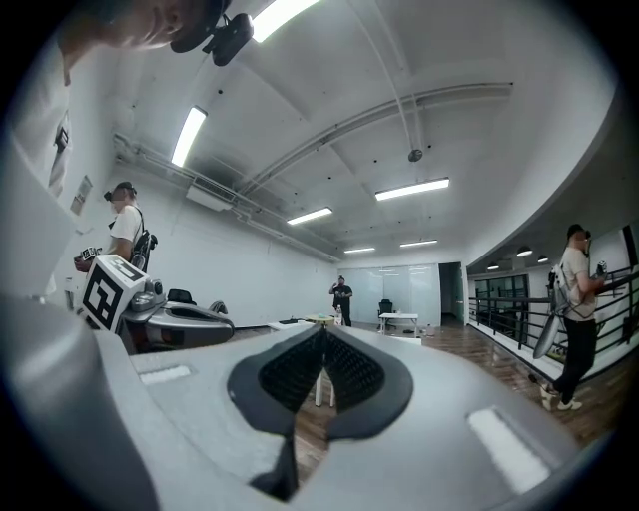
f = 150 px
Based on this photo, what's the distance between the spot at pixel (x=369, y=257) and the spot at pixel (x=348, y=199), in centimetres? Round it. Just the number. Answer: 327
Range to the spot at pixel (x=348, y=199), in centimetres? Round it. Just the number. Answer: 378
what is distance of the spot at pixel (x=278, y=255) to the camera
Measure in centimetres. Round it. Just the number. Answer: 457
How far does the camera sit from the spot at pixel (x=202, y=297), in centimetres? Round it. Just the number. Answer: 268
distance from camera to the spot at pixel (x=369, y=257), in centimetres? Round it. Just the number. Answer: 629
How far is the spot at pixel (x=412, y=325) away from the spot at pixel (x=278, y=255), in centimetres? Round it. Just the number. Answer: 519
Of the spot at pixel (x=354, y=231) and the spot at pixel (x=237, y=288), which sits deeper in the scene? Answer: spot at pixel (x=354, y=231)
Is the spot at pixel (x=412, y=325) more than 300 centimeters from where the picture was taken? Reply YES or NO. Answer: YES
